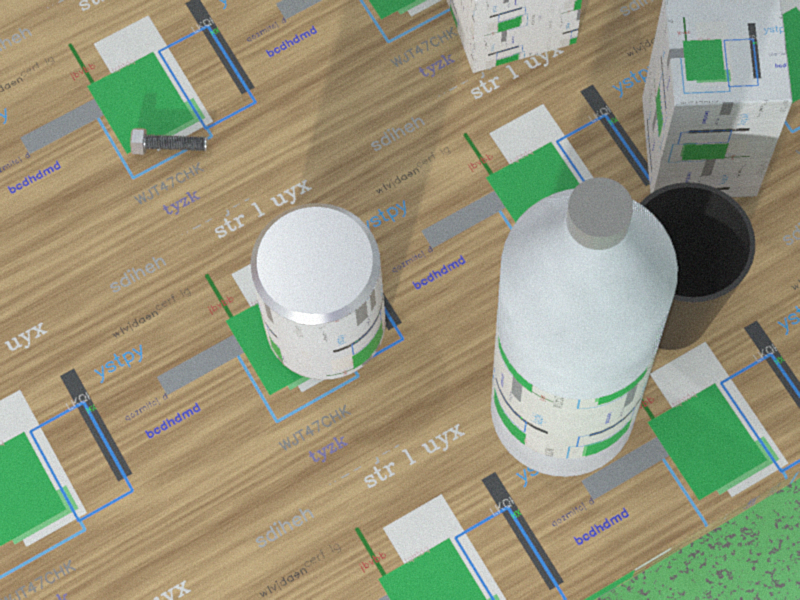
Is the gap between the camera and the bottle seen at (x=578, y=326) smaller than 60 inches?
yep
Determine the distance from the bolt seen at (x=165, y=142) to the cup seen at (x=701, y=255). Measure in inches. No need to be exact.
approx. 14 inches
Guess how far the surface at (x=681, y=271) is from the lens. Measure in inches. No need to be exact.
approx. 48 inches
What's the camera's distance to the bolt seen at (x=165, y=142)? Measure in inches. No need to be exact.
approx. 49 inches
